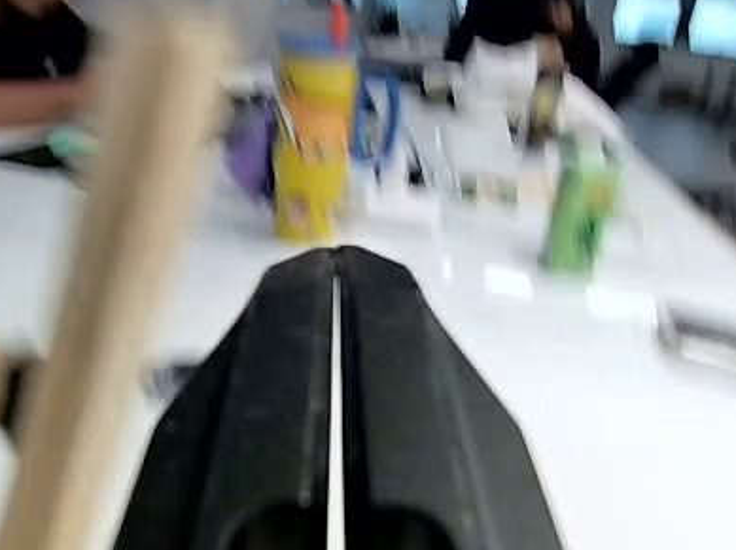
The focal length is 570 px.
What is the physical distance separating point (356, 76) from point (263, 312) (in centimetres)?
54.5

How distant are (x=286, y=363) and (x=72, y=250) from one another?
9.6 cm

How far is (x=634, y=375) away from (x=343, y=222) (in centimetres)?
36.3

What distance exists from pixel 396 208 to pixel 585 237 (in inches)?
8.54

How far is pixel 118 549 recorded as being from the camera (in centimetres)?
5.4

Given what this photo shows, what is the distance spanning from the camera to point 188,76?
127mm

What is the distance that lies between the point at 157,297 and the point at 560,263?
1.866 feet

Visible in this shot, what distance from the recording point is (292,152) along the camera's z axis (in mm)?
590

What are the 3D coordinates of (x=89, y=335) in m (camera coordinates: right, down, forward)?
(-0.071, 0.016, 0.142)

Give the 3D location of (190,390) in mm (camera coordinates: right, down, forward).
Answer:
(-21, 14, 66)

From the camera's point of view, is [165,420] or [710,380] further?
[710,380]

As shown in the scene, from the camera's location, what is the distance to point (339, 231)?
0.689 m

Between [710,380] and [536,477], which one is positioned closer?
[536,477]

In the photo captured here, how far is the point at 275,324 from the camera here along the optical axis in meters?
0.073

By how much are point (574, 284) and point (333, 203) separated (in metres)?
0.276

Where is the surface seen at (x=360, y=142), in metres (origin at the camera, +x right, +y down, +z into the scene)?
(-0.009, -0.147, 0.630)

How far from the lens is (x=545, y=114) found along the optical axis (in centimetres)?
116.7

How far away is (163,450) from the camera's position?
6.1 cm

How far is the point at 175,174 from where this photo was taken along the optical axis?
135 mm

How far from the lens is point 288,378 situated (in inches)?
2.57
